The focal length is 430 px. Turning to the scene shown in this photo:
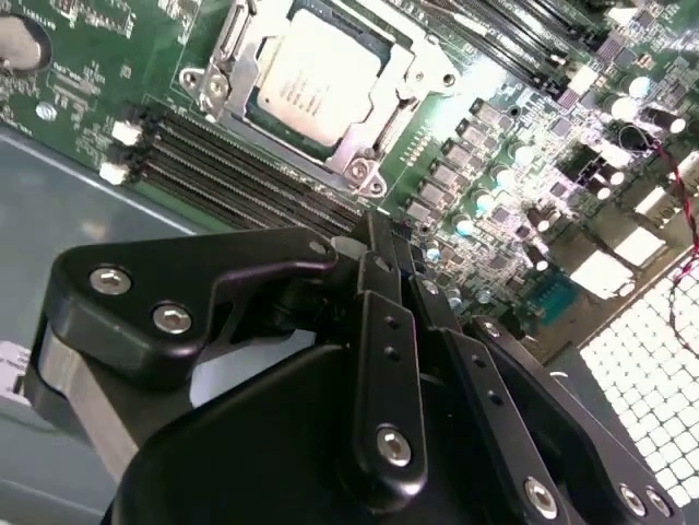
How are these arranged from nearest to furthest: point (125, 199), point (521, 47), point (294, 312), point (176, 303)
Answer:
point (176, 303), point (294, 312), point (521, 47), point (125, 199)

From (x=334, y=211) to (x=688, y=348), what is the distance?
15.3cm

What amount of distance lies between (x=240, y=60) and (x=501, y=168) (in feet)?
0.394

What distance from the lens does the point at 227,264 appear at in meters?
0.089

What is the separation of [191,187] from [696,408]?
220 millimetres

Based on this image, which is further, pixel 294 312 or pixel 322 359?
pixel 294 312

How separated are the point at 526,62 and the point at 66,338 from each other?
0.182m

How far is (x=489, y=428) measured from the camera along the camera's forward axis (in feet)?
0.246

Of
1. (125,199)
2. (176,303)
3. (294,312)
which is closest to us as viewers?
(176,303)

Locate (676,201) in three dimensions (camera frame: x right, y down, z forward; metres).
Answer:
(0.143, -0.025, 0.185)

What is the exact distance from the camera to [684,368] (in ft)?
0.515

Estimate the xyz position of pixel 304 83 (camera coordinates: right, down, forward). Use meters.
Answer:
(-0.018, -0.072, 0.175)

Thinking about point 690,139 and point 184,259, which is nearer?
point 184,259

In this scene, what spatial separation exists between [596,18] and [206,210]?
0.183 meters

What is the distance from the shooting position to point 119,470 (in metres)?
0.063

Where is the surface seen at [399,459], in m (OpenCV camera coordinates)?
(0.007, 0.029, 0.062)

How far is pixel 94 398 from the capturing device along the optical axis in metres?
0.066

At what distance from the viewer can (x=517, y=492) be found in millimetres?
64

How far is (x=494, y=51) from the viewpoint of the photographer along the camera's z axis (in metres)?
0.172

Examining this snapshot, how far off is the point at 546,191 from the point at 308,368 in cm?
16.6

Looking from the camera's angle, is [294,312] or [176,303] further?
[294,312]

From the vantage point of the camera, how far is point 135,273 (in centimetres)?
7.5

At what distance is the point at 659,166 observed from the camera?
7.35 inches
